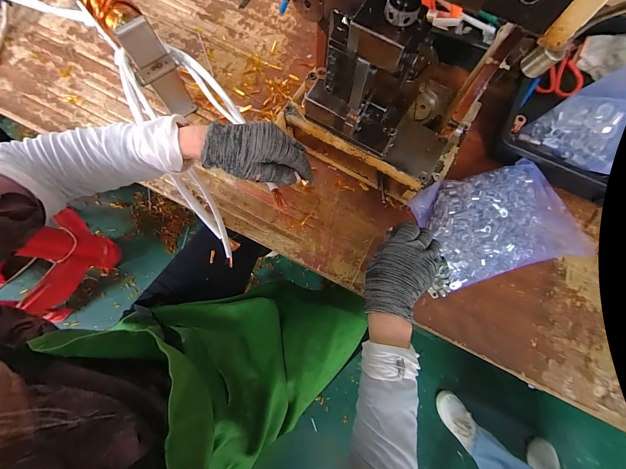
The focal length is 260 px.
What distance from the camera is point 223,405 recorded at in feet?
1.346

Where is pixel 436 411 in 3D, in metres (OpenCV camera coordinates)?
(0.450, 0.644, 0.962)

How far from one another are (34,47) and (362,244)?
733 millimetres

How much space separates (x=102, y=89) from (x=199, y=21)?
0.238 meters

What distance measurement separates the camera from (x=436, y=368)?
39.79 inches

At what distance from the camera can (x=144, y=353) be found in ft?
0.990

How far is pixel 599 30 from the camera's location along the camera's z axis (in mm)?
501

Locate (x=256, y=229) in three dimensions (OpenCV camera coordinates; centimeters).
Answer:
(-9.6, -0.9, 44.6)

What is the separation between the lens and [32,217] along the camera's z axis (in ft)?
0.937

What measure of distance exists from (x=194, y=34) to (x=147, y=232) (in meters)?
0.861

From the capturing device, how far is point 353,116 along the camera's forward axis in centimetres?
35.9

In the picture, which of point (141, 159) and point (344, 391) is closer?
point (141, 159)

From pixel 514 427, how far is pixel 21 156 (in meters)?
1.395

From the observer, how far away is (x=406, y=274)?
0.329 metres

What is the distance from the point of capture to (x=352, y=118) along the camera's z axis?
14.15 inches

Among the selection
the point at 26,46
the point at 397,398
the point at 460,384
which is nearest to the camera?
the point at 397,398

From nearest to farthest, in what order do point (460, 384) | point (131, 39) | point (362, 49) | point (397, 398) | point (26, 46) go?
point (362, 49) < point (397, 398) < point (131, 39) < point (26, 46) < point (460, 384)

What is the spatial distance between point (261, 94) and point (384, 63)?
1.044ft

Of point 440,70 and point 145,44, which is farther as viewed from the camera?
point 440,70

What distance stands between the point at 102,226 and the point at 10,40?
77.8 cm

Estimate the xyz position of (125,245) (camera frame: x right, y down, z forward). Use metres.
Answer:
(-0.797, 0.046, 1.129)

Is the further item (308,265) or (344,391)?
(344,391)

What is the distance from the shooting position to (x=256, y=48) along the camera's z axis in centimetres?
53.4
